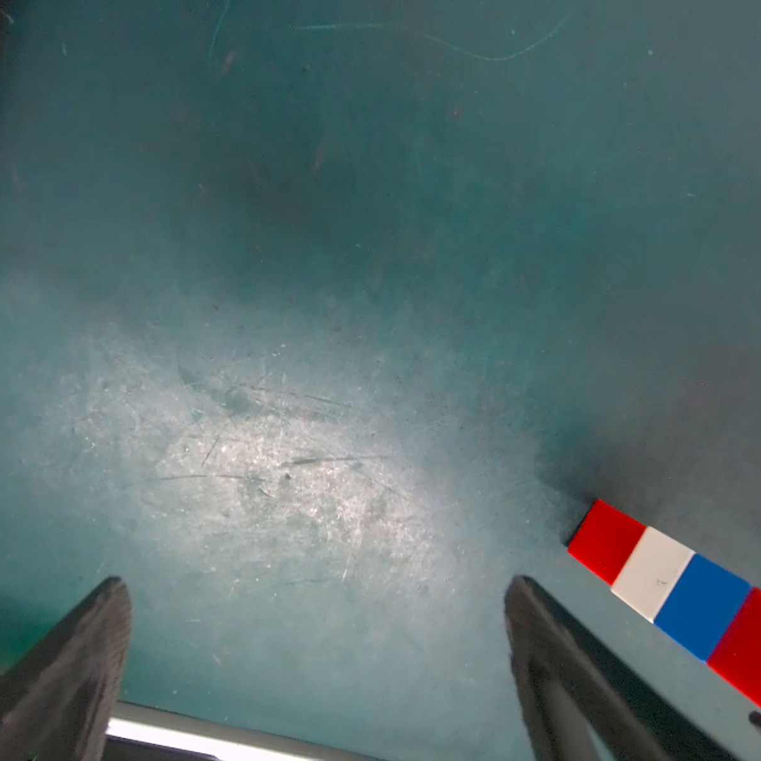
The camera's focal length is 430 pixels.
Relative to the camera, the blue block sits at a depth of 16.3 centimeters.
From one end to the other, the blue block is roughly 3.2 centimeters.
